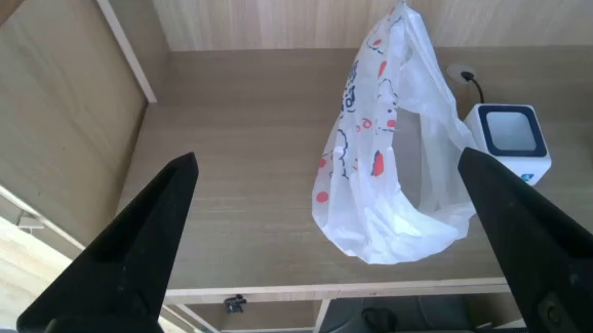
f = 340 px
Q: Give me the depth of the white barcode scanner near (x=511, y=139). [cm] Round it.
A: 50
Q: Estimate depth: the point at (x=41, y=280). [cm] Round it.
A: 52
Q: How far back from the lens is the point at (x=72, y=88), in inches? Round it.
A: 17
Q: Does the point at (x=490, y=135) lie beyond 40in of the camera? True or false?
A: false
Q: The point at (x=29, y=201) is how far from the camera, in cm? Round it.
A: 36
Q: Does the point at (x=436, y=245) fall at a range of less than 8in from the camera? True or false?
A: false
